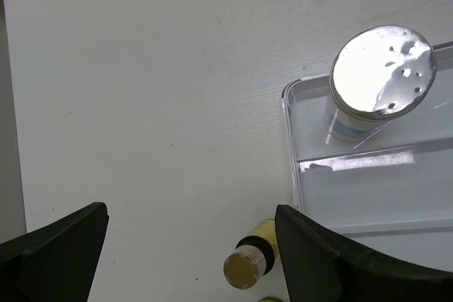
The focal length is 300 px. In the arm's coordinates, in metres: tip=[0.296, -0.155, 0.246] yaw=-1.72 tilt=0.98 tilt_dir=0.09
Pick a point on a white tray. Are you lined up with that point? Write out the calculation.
White tray: pixel (385, 184)
Spot straight below the gripper: (262, 200)
Gap right in the picture ≈ 0.131 m
Gap up in the picture ≈ 0.017 m
Picture right, in the arm's axes = (cos(yaw), sin(yaw)) = (cos(-1.72), sin(-1.72)) = (-0.149, -0.989)
Picture up, in the arm's axes = (-sin(yaw), cos(yaw)) = (0.989, -0.149)
Move = gap right × picture right + gap up × picture up = 0.131 × (-0.149, -0.989) + 0.017 × (0.989, -0.149) = (-0.003, -0.132) m
Goal = tip + move = (0.296, -0.155) + (-0.003, -0.132) = (0.293, -0.287) m
Length of the move = √((-0.003)² + (-0.132)²) = 0.132 m
Lined up (within 0.02 m)? 0.132 ≥ 0.02, so no
